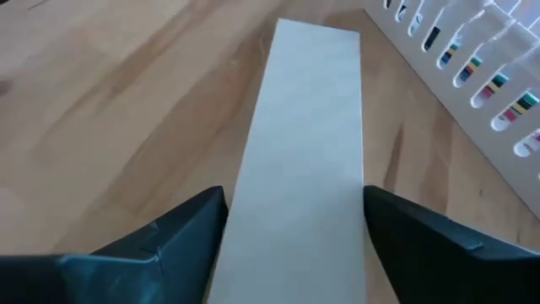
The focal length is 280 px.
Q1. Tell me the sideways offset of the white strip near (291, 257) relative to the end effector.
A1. 0.4 cm to the left

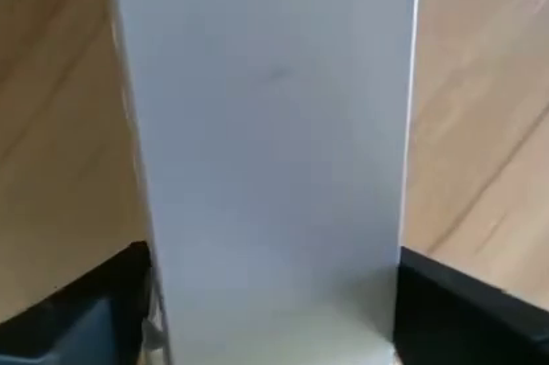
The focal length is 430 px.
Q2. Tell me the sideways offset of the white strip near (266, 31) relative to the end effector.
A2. 0.4 cm to the left

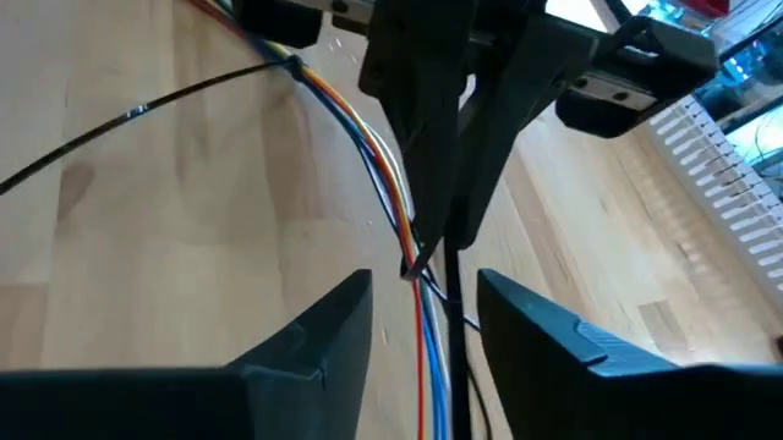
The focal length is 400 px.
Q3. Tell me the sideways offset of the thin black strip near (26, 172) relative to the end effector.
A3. 16.2 cm to the left

